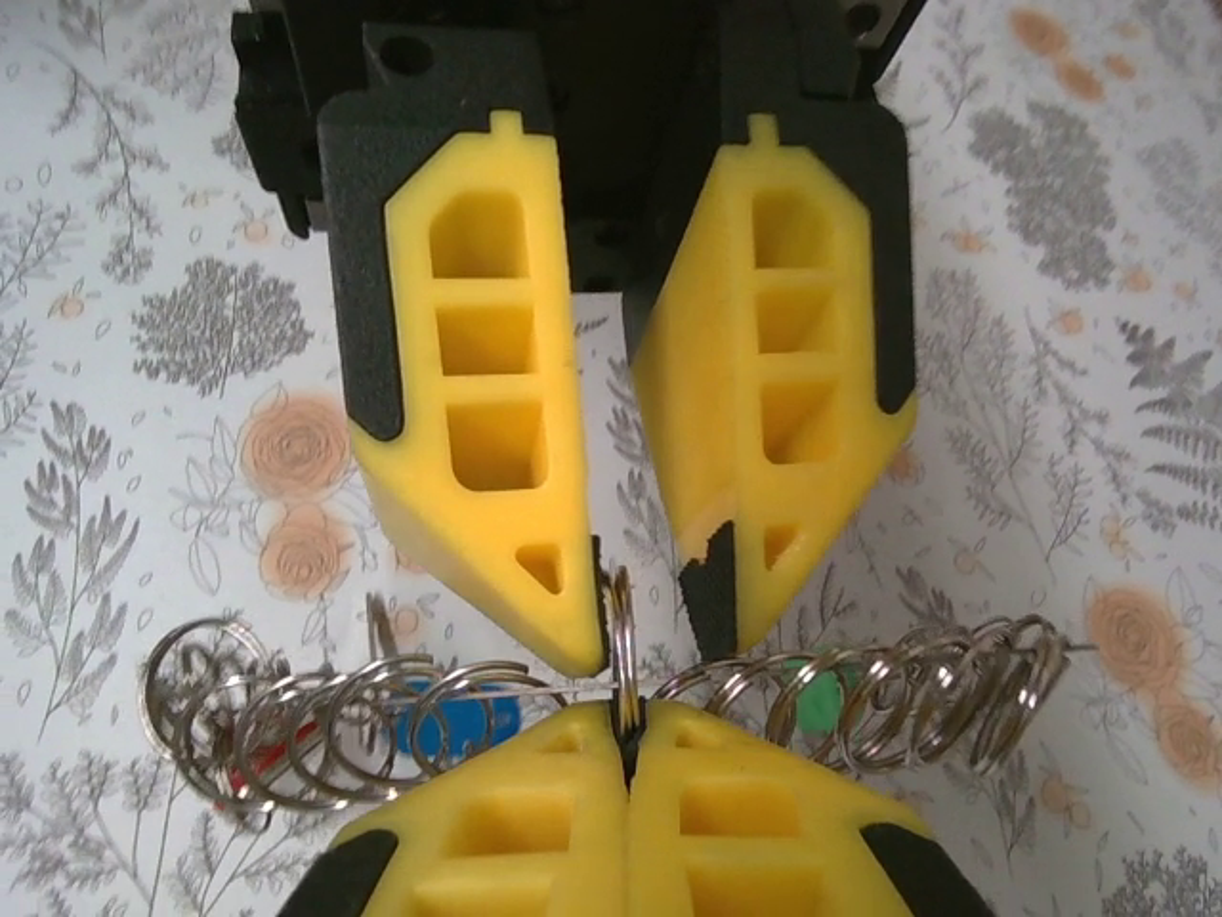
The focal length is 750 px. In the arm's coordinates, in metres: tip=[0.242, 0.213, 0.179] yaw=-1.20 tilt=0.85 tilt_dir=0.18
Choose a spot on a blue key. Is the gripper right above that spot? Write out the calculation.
Blue key: at (464, 726)
Going straight down, the gripper lands at: (514, 757)
Gap right in the image ≈ -0.017 m
Gap up in the image ≈ 0.009 m
Image right, in the arm's axes = (cos(yaw), sin(yaw)) = (cos(-1.20), sin(-1.20)) = (0.362, -0.932)
Image up, in the arm's axes = (-sin(yaw), cos(yaw)) = (0.932, 0.362)
Move = gap right * image right + gap up * image up = -0.017 * (0.362, -0.932) + 0.009 * (0.932, 0.362) = (0.002, 0.019) m
Target = tip + move = (0.242, 0.213) + (0.002, 0.019) = (0.244, 0.232) m
Distance to move = sqrt(0.002^2 + 0.019^2) = 0.019 m
Lined up (within 0.02 m)? 0.019 < 0.02, so yes
